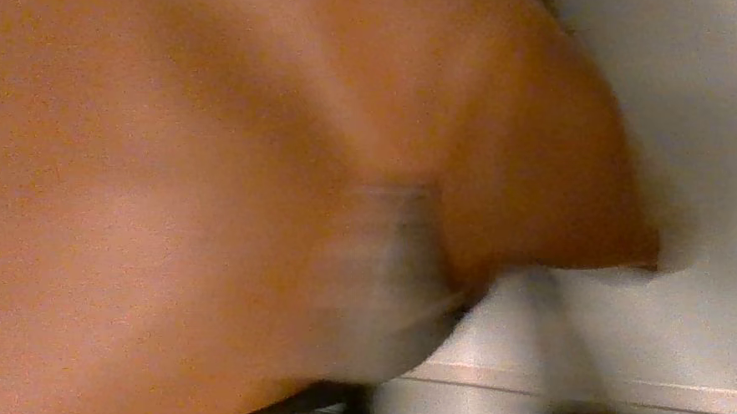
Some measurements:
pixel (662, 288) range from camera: 5.4 inches
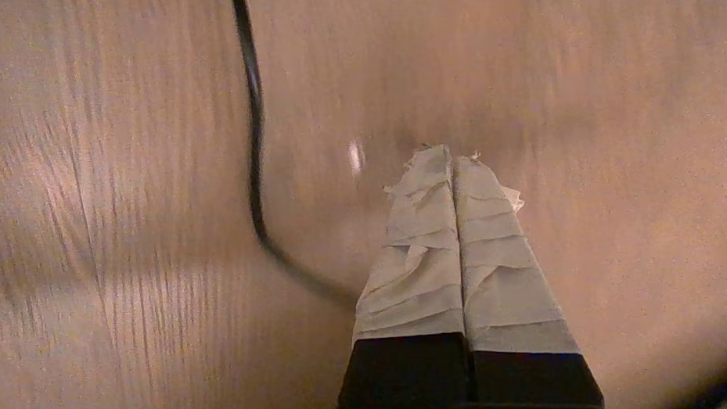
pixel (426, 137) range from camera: 19.5 inches
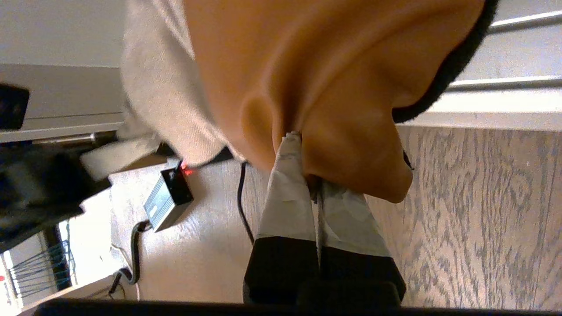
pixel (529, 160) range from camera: 9.7 inches
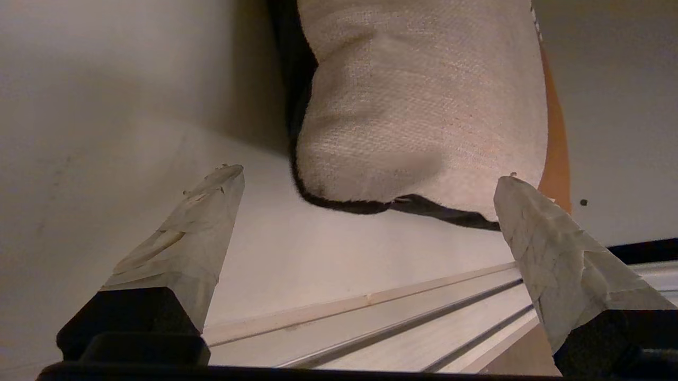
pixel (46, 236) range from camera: 5.0 inches
